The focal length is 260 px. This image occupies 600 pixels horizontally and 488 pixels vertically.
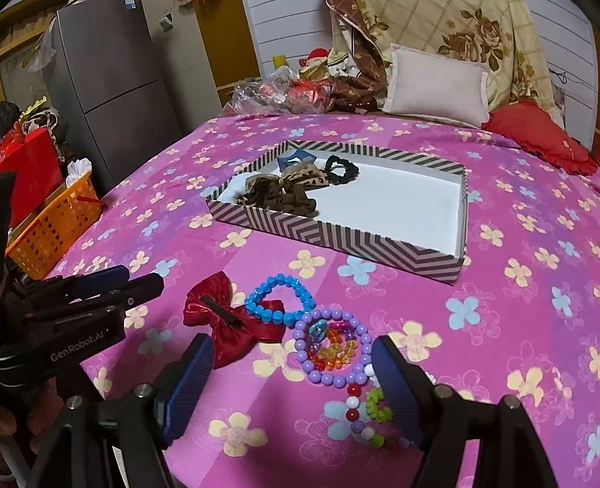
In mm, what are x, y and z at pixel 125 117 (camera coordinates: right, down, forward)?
(-907, -707, 1028)

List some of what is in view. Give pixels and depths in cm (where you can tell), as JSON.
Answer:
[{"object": "orange basket", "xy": [57, 230]}, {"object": "striped box", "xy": [345, 238], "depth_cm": 26.0}, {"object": "grey fridge", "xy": [104, 78]}, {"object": "multicoloured bead string", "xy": [371, 411]}, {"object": "purple bead bracelet", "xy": [332, 348]}, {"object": "red bow hair clip", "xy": [218, 315], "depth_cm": 22.1}]

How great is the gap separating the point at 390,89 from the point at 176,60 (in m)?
1.445

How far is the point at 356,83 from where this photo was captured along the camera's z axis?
0.847 m

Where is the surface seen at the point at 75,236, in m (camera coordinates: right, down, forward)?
(-0.541, -0.036, 0.453)

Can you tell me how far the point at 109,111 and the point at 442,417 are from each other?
152.8cm

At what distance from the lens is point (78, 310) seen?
4.00 inches

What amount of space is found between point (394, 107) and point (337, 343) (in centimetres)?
93.0

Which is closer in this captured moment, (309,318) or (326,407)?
(326,407)

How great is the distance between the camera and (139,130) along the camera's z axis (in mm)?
1136

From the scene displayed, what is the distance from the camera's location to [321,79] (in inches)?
38.73

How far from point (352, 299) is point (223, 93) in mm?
1587

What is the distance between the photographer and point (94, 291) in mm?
162

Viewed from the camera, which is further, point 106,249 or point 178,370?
point 106,249

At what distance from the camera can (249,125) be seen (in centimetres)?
81.0

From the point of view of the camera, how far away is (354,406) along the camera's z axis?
0.152m

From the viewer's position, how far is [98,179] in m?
1.102

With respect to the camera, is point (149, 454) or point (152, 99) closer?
point (149, 454)
